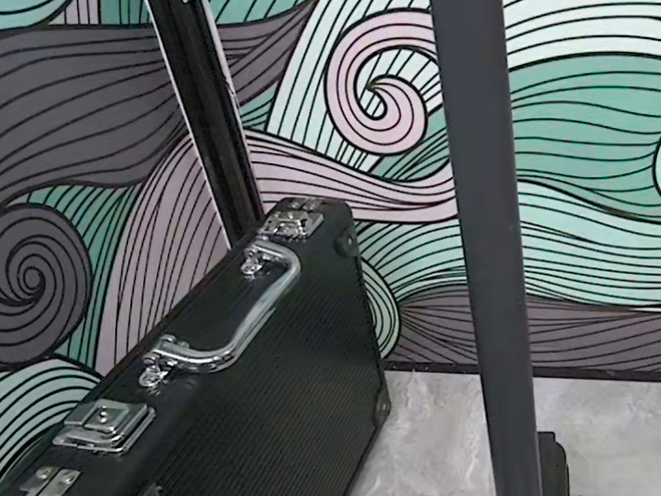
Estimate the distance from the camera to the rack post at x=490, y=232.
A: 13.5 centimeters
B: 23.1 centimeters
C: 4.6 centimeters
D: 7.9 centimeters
B: 23.1 centimeters
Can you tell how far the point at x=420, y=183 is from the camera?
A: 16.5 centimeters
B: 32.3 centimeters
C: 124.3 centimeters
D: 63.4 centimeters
D: 63.4 centimeters
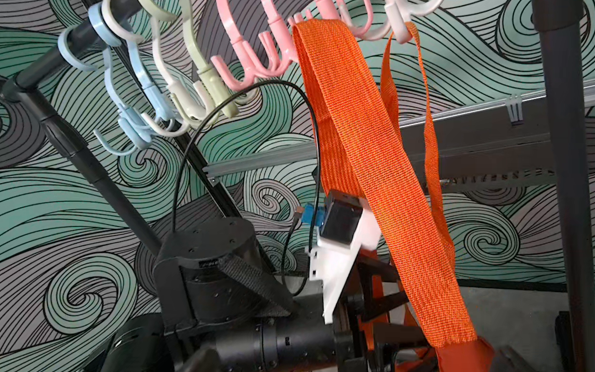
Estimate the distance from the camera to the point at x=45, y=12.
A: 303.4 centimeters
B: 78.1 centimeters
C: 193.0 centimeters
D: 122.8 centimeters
B: 78.1 centimeters
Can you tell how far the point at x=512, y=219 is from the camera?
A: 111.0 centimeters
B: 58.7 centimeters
B: 58.7 centimeters
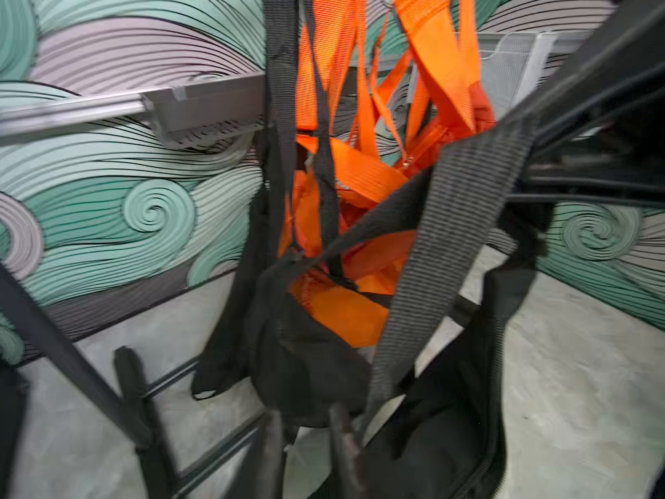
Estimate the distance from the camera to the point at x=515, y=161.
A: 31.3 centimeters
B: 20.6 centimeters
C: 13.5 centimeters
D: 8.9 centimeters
D: 8.9 centimeters
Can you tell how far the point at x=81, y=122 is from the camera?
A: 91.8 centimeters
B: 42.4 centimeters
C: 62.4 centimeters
B: 42.4 centimeters
